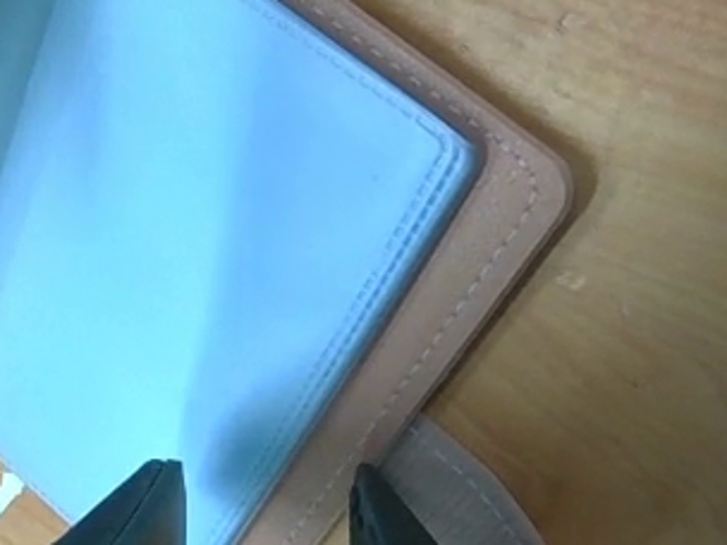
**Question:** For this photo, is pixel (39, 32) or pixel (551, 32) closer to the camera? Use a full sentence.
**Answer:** Of pixel (39, 32) and pixel (551, 32), the camera is closer to pixel (551, 32).

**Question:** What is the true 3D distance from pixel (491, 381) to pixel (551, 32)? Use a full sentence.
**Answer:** The straight-line distance between pixel (491, 381) and pixel (551, 32) is 4.5 centimeters.

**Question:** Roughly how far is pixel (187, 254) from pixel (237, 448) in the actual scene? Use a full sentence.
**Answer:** The estimated distance from pixel (237, 448) to pixel (187, 254) is 3.0 centimeters.

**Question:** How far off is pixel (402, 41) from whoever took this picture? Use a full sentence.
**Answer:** Relative to the camera, pixel (402, 41) sits at a depth of 13.1 centimeters.

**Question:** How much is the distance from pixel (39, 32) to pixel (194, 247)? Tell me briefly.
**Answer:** Straight-line distance, pixel (39, 32) to pixel (194, 247): 4.0 centimeters.

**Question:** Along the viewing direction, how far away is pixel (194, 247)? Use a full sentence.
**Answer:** The distance between the camera and pixel (194, 247) comes out to 14.6 centimeters.

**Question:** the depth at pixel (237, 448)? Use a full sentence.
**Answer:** From the viewpoint of this photo, pixel (237, 448) is 15.0 centimeters away.

